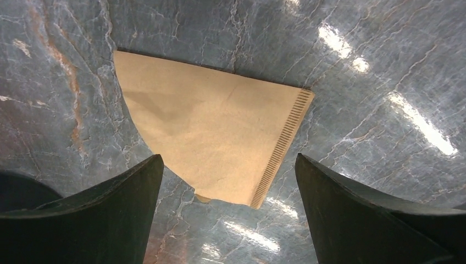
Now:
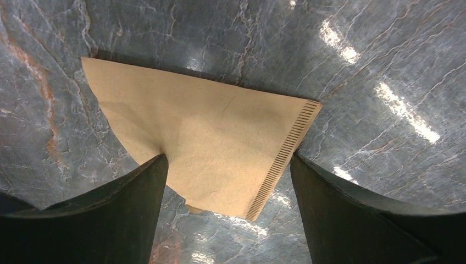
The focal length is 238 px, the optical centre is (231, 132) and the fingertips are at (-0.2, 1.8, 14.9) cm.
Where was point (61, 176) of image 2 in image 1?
[81, 163]
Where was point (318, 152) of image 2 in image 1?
[306, 140]
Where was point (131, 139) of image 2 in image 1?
[147, 127]
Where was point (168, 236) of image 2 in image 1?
[174, 225]
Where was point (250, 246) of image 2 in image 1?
[250, 236]
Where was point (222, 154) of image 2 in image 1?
[227, 140]
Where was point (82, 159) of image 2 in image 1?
[100, 147]
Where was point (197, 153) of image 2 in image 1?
[205, 139]
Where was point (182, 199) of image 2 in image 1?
[187, 187]
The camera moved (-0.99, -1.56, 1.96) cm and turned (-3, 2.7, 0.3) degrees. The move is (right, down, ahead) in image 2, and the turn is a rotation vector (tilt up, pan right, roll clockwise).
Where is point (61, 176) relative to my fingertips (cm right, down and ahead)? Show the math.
In image 1: (81, 163)
Lens distortion: small
Corrected for the turn = (81, 163) rotated by (3, -2.7, -0.3) degrees = (66, 152)
Shift in y = 152 - 176 = -24 px
Pixels from centre = 152 - 132 = 20 px
Depth = (focal length * move down - pixels from centre * move ahead) / shift = (238 * (-1.56) - 20 * 1.96) / (-24) = (-371.28 - 39.2) / (-24) = -410.48 / (-24) = 17.1 cm
Right of the camera ≈ -12.4 cm
Down from the camera ≈ 3.2 cm
From the fingertips = (right, down, depth) - fingertips = (-12.4, 3.2, 17.1) - (-0.2, 1.8, 14.9) = (-12.2, 1.4, 2.2) cm
Between the fingers? no
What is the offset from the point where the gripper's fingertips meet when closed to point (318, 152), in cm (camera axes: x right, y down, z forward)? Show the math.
In image 1: (306, 140)
Lens distortion: small
Corrected for the turn = (306, 140) rotated by (3, -2.7, -0.3) degrees = (294, 127)
Shift in y = 127 - 152 = -25 px
Pixels from centre = 127 - 132 = -5 px
Depth = (focal length * move down - pixels from centre * move ahead) / shift = (238 * (-1.56) - (-5) * 1.96) / (-25) = (-371.28 - (-9.8)) / (-25) = -361.48 / (-25) = 14.5 cm
Right of the camera = (x - centre x) * depth / focal length = (318 - 231) * 14.5 / 238 = 5.3 cm
Down from the camera = (y - centre y) * depth / focal length = (152 - 132) * 14.5 / 238 = 1.2 cm
From the fingertips = (right, down, depth) - fingertips = (5.3, 1.2, 14.5) - (-0.2, 1.8, 14.9) = (5.5, -0.6, -0.4) cm
Between the fingers? no
